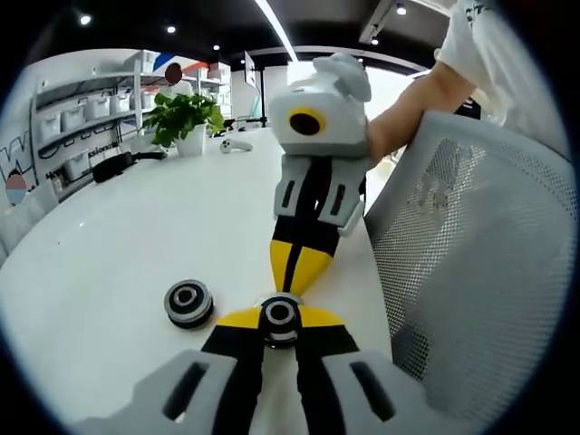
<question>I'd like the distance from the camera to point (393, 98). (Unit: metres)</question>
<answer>about 4.148 m</answer>
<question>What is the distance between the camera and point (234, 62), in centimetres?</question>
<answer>about 389.2 cm</answer>
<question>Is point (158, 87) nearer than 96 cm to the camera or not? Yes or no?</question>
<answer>no</answer>
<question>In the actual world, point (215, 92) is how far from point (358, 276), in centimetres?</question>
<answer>about 475.7 cm</answer>
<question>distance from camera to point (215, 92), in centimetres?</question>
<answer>about 346.7 cm</answer>
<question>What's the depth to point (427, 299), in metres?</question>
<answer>about 0.145 m</answer>
